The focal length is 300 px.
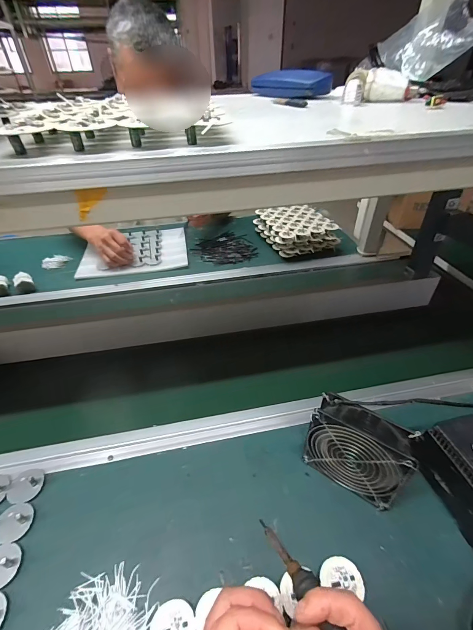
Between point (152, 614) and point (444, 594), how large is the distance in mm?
315

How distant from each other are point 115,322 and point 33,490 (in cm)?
36.0

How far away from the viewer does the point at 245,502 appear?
40.0 centimetres

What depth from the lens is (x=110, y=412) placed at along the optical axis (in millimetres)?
635

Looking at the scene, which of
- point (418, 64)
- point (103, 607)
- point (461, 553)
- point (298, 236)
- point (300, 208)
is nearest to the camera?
point (103, 607)

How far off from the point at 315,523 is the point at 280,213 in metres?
0.847

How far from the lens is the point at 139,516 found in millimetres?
394

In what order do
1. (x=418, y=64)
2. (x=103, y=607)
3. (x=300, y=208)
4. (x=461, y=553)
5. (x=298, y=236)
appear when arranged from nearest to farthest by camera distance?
(x=103, y=607) → (x=461, y=553) → (x=418, y=64) → (x=298, y=236) → (x=300, y=208)

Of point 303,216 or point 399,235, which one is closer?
point 303,216

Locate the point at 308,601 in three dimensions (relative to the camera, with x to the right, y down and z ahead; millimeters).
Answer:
(52, 209, 216)

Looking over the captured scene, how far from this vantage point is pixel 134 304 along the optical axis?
73.2 cm

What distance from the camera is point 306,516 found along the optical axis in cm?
38.8

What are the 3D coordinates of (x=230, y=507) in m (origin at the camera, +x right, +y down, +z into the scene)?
(-0.008, 0.257, 0.397)

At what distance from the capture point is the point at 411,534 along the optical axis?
0.371m

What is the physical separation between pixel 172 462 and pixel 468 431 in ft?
1.315

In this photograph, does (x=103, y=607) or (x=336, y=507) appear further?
(x=336, y=507)

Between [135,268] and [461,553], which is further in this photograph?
[135,268]

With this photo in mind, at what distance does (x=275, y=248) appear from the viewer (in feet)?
3.051

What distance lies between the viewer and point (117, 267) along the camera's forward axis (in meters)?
0.869

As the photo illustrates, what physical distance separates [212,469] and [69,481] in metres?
0.204

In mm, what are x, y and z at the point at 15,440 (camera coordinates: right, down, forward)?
(-398, 227, 538)

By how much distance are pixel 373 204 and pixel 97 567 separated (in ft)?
3.042

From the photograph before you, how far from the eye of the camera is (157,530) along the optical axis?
0.381 metres
